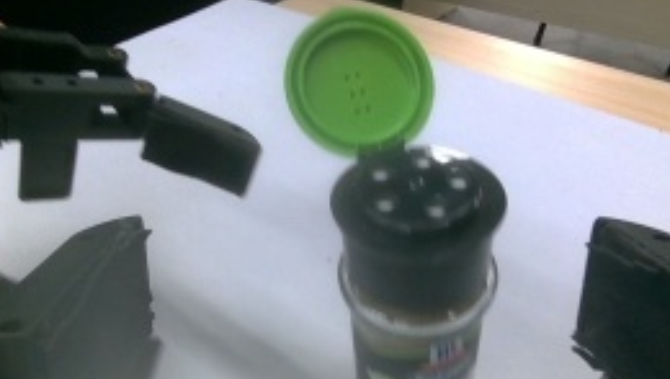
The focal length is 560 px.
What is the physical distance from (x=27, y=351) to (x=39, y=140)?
129 mm

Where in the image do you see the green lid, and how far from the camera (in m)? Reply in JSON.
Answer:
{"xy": [362, 81], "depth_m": 0.156}

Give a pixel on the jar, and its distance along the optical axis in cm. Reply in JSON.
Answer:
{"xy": [421, 315], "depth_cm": 13.6}

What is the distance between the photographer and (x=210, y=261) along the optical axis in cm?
26.8

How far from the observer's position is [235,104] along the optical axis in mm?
387

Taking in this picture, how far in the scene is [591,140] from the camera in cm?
32.4

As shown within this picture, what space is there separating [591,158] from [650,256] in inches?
9.86

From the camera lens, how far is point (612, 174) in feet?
0.984

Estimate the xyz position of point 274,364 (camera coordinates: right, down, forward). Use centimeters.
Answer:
(-2.4, 7.0, 22.0)

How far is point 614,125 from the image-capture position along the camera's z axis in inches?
13.18

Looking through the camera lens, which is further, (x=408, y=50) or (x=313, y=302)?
(x=313, y=302)

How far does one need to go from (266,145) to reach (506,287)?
16.8 centimetres

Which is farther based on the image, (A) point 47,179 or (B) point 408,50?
(A) point 47,179

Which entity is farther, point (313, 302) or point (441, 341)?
point (313, 302)

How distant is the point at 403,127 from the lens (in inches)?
6.07

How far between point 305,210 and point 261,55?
0.196 metres

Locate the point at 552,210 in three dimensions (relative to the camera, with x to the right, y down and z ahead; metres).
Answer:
(0.107, 0.010, 0.281)

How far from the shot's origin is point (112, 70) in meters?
0.192

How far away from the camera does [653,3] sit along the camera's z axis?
1265 mm
